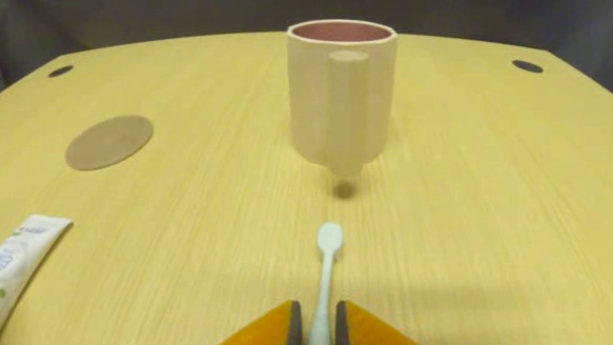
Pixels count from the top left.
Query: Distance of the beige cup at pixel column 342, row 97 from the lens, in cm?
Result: 18.2 cm
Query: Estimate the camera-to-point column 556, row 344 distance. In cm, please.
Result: 11.8 cm
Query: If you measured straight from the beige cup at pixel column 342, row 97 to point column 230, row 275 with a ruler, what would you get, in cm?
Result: 12.7 cm
